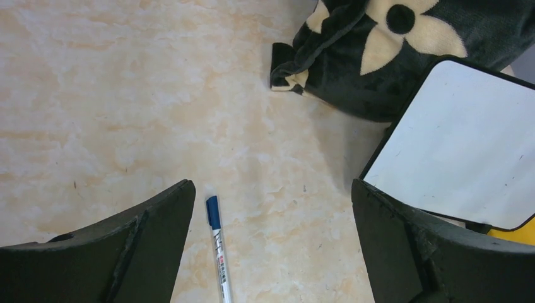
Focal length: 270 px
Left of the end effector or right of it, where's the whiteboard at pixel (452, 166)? To line up with the whiteboard at pixel (452, 166), the gripper must shift right.
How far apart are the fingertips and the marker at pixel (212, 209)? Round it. Distance from the fingertips to the marker at pixel (212, 209): 0.21 metres.
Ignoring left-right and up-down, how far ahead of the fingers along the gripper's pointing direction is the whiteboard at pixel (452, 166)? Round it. The fingertips would draw level with the whiteboard at pixel (452, 166) after a forward move of 0.14 metres.
